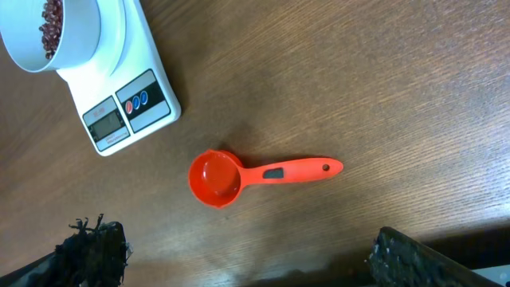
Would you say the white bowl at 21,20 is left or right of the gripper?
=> left
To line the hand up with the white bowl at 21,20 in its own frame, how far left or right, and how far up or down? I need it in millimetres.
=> 273 mm to the left / 77 mm up
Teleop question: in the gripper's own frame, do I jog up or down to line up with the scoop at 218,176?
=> down
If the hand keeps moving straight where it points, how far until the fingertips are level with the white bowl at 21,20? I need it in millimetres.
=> approximately 261 mm
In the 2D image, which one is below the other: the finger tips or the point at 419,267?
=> the point at 419,267
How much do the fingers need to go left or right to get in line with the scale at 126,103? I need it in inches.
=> 6.2 in to the left
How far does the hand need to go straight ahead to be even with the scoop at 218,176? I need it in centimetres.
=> approximately 16.6 cm
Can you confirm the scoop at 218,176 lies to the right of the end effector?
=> no
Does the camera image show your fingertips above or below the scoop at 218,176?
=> below
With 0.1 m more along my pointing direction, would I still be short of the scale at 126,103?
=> yes
